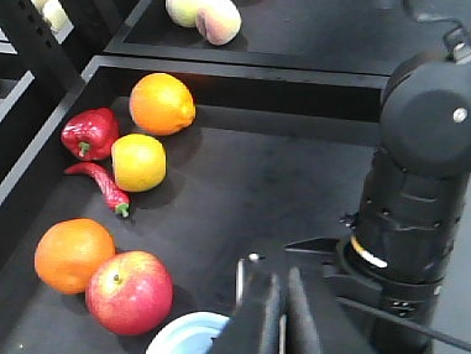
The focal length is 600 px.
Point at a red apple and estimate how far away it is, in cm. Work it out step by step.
Pixel: (130, 290)
Edge pixels: (102, 264), (160, 322)
Size in the image = sqrt((160 - 102)^2 + (322 - 264)^2) = 82 px
Actual size: about 9.5 cm
Distance = focal length * actual size / size in the image = 600 * 9.5 / 82 = 69.5 cm
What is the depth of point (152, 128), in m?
0.911
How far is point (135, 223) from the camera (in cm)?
85.6
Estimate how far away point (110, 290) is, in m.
0.692
